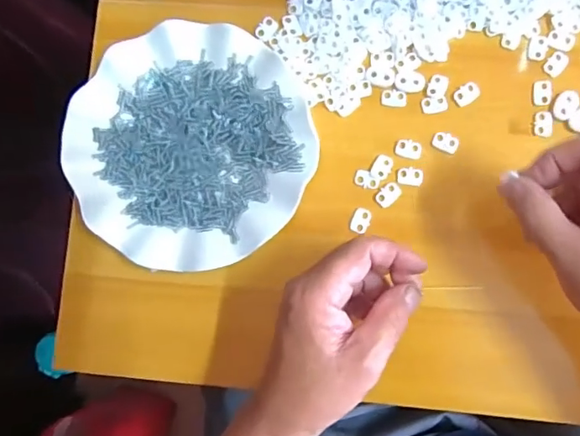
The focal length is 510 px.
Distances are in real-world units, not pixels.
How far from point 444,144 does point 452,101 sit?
0.112ft

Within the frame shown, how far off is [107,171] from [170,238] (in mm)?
71

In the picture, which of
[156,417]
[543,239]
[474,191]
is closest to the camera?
[543,239]

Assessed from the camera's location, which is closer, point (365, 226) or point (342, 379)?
point (342, 379)

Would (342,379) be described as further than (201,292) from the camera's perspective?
No

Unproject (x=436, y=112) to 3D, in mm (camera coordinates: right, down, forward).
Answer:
(114, -81, 380)

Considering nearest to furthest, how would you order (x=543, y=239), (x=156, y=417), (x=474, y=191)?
(x=543, y=239) < (x=474, y=191) < (x=156, y=417)

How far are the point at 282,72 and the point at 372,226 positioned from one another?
0.135m

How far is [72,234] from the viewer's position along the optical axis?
430mm

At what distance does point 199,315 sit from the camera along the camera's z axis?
1.320 ft

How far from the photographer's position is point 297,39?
40.4cm

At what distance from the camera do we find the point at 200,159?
15.84 inches

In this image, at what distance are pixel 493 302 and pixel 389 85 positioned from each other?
0.610 ft

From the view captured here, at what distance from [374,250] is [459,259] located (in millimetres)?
112

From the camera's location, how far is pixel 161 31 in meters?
0.404

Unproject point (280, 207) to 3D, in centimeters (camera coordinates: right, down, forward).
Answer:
(-0.5, -0.8, 38.2)

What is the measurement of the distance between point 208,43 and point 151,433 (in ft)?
2.115

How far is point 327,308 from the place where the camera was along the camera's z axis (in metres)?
0.290

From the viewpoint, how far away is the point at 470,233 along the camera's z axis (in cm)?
37.5

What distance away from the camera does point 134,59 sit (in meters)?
0.414

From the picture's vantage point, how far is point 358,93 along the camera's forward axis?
39.3 cm

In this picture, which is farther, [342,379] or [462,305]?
[462,305]

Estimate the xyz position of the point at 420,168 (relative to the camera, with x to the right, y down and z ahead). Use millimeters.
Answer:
(101, -38, 379)
